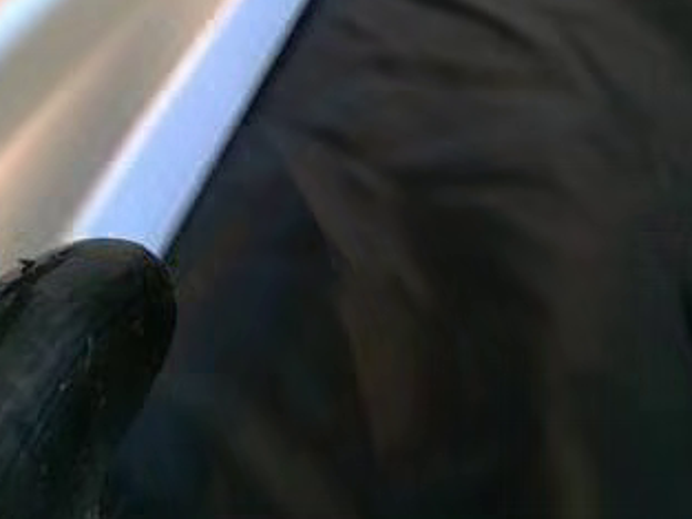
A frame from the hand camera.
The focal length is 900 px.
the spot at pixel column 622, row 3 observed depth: 30.4 centimeters
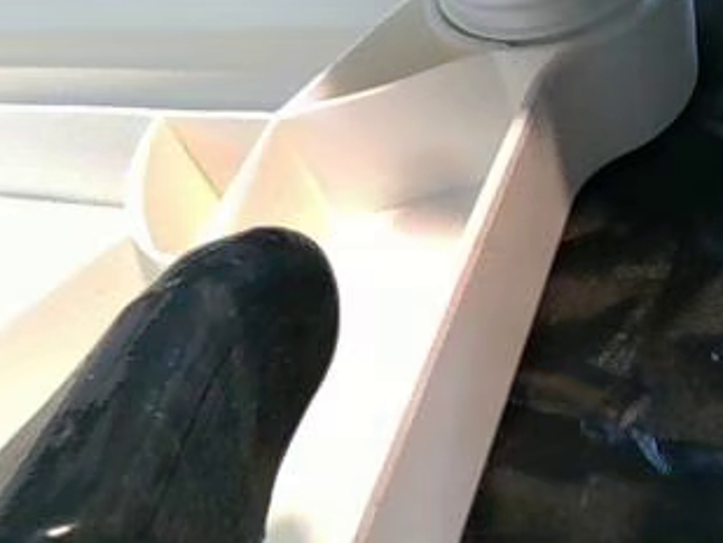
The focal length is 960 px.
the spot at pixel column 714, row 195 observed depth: 17.7 centimeters
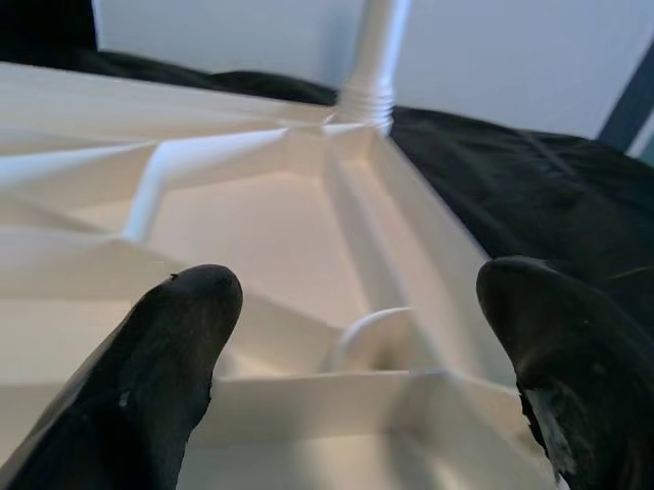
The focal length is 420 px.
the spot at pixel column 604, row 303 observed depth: 7.1 centimeters
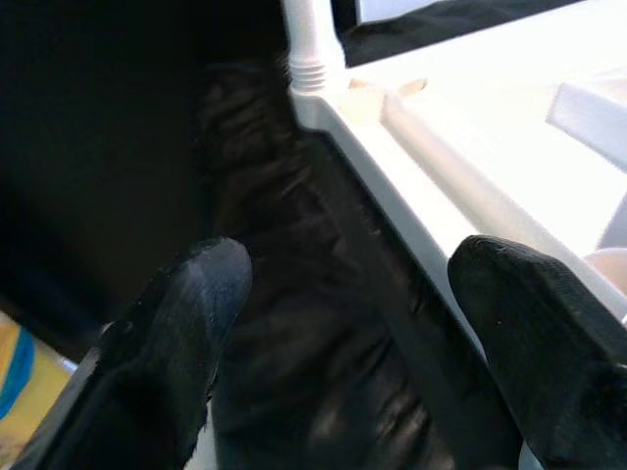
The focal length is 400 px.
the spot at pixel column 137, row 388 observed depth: 5.9 centimeters
